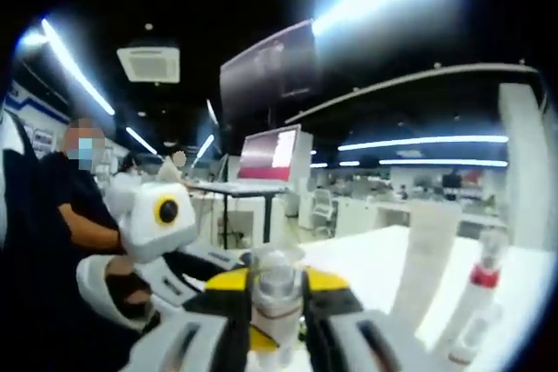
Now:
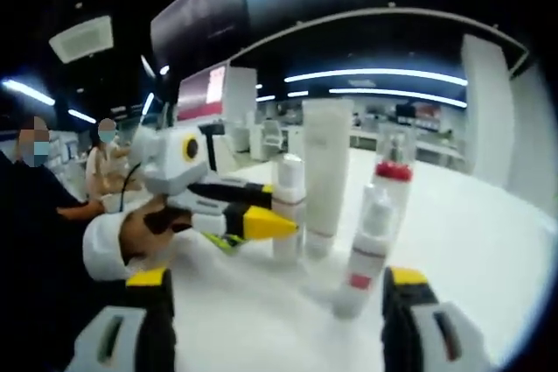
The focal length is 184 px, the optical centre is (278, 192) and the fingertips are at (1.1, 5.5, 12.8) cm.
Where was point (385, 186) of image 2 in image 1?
[477, 293]
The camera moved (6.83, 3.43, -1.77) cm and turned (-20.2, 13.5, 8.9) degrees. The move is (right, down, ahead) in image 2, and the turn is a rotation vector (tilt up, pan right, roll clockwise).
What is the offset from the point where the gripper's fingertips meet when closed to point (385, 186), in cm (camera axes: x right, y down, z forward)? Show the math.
Same point in image 1: (477, 293)
Lens distortion: too large to triangulate
Estimated depth ≈ 14.2 cm
Right of the camera ≈ 9.4 cm
Down from the camera ≈ -0.5 cm
From the fingertips = (right, down, depth) − fingertips = (9.4, -0.5, 14.2) − (1.1, 5.5, 12.8) = (8.3, -6.0, 1.4) cm
Between the fingers? no
